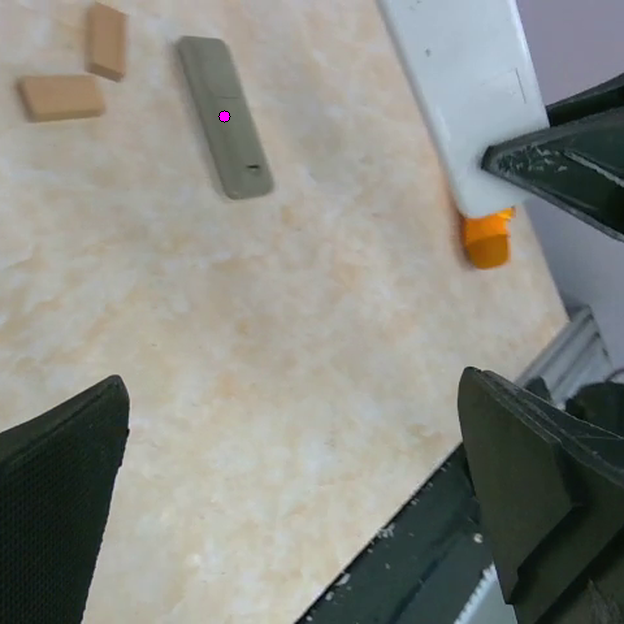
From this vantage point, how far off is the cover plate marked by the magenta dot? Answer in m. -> 0.435m
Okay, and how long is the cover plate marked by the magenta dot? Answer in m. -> 0.133m
